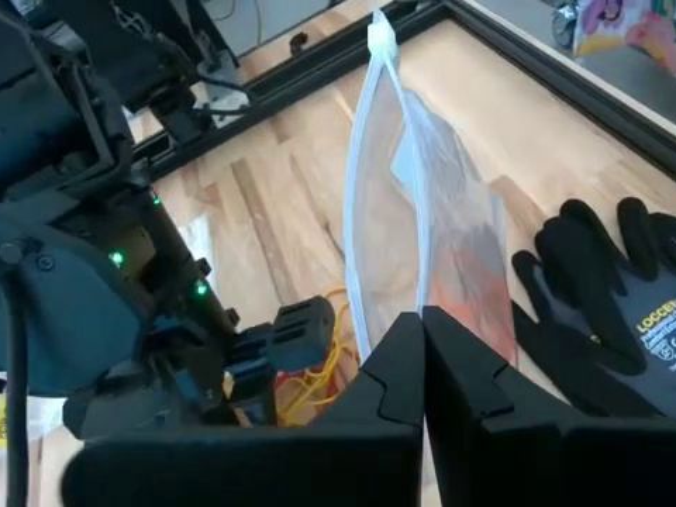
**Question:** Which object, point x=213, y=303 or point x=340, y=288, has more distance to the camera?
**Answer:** Point x=340, y=288.

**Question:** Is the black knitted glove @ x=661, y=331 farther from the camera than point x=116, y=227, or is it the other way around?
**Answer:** The black knitted glove @ x=661, y=331.

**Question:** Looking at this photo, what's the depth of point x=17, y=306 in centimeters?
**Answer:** 18.1 cm.

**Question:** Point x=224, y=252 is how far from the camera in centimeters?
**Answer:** 48.6 cm.

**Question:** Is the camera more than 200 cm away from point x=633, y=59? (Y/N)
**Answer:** N.

